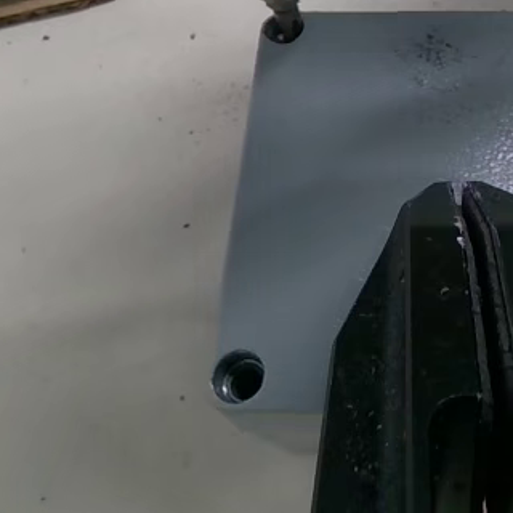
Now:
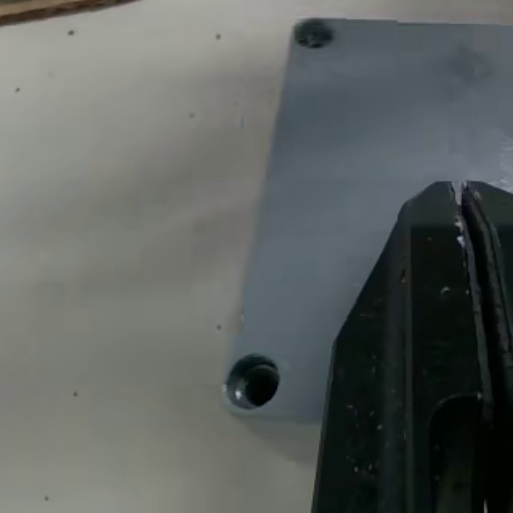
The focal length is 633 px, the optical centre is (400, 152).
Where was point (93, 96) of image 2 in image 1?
[69, 102]
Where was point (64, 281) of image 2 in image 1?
[48, 288]
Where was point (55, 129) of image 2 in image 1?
[32, 136]
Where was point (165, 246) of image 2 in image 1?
[147, 248]
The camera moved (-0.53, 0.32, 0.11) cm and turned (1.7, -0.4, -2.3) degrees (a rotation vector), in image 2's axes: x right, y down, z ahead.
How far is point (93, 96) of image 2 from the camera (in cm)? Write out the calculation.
Same point in image 1: (69, 102)
Lens distortion: small
Without the rotation = (69, 102) rotated by (-1.7, 0.4, 2.3) degrees = (77, 108)
Disparity in x = 77 - 93 = -16 px
Pixels from centre = 77 - 400 = -323 px
Depth = (focal length · move right - pixels from centre · move ahead) / disparity = (633 · (-0.53) - (-323) · 0.11) / (-16) = (-335.49 - (-35.53)) / (-16) = -299.96 / (-16) = 18.7 cm
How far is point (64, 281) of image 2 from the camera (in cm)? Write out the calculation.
Same point in image 1: (48, 288)
Lens distortion: too large to triangulate
Depth by eye ≈ 15.5 cm
